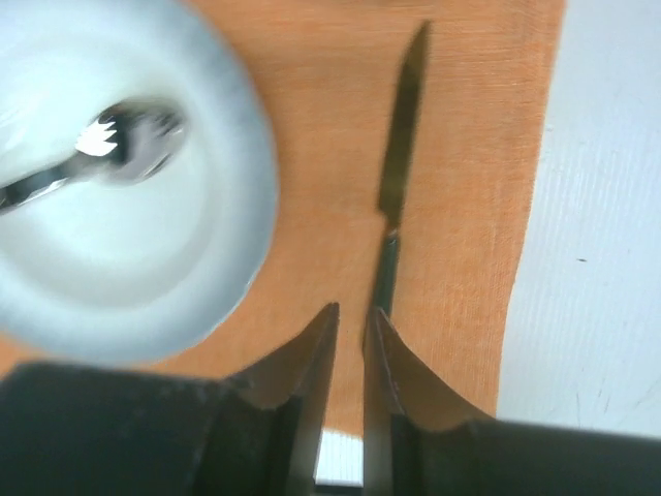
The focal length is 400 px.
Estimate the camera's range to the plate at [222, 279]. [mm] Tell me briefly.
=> 223 mm from the camera.
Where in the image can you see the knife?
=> [398, 155]
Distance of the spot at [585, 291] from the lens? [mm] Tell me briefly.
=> 269 mm from the camera.
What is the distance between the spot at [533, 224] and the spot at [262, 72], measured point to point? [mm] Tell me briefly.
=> About 187 mm, straight-line.
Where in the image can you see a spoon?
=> [114, 145]
